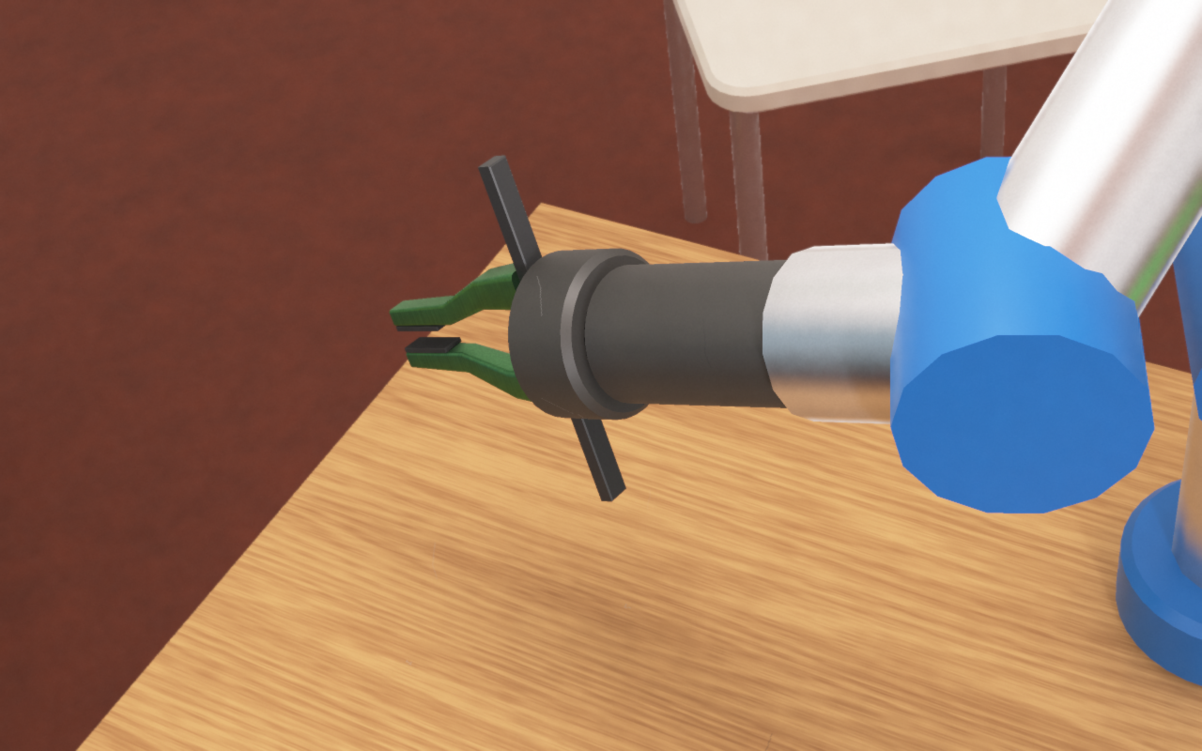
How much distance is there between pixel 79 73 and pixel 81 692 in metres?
1.153

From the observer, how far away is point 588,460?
69.5 centimetres

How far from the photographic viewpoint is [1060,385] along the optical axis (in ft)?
1.707

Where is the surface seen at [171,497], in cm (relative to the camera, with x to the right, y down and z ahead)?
(-47.9, 13.5, 217.7)

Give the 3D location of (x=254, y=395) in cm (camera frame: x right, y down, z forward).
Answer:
(-40.4, 2.4, 228.4)

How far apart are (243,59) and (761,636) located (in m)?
2.160

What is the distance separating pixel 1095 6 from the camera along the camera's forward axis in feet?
6.145

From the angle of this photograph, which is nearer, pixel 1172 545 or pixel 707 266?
pixel 707 266

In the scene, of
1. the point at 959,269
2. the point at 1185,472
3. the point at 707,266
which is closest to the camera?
the point at 959,269

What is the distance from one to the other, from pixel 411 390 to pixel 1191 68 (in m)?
0.482

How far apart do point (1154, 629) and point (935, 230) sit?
0.895ft

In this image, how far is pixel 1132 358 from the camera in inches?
20.49

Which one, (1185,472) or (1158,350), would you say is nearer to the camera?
(1185,472)

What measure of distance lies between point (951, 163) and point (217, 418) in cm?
96.0

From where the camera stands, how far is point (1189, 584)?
2.475ft

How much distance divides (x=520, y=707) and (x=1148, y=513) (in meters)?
0.264

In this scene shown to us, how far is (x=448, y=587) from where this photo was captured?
0.840 meters

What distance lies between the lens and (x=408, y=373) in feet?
3.092

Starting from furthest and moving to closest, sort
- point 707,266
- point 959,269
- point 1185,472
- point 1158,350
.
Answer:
1. point 1158,350
2. point 1185,472
3. point 707,266
4. point 959,269

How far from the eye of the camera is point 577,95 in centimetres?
265.4

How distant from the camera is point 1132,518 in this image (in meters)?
0.784

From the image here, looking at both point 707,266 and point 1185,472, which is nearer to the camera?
point 707,266

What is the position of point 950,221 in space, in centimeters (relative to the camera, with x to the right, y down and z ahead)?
(9.9, -4.4, 55.3)
